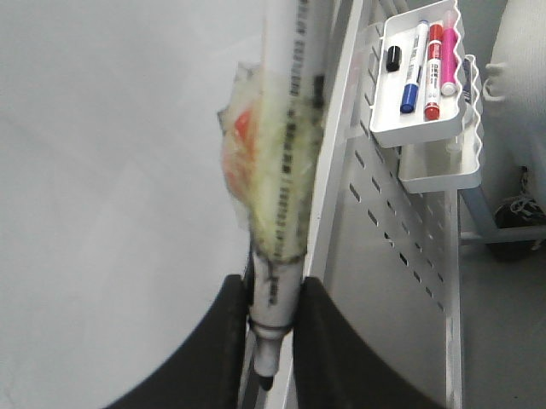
Question: Could you estimate how far point <383, 175> is from the camera?
Answer: 46 cm from the camera.

Question: From this vantage point, how far off is point <434, 25>?
Answer: 50 cm, roughly.

Question: What's the distance from my viewpoint to point <101, 48>?
Answer: Depth: 18 cm.

Question: Has point <148, 179> got more than 10 cm of space between it and the camera? Write 1 for yes and 0 for no.
Answer: 1

Question: Camera-to-point <222, 241> range?
Answer: That's 22 cm.

Question: Out of point <409, 314> and point <294, 282>, which one is the farther away?
Answer: I'd go with point <409, 314>.

Question: distance from point <101, 48> to point <148, 179>?
Answer: Somewhere around 6 cm.

Question: In the actual world, point <409, 314> is how far from point <222, 241>?
Answer: Looks like 30 cm.

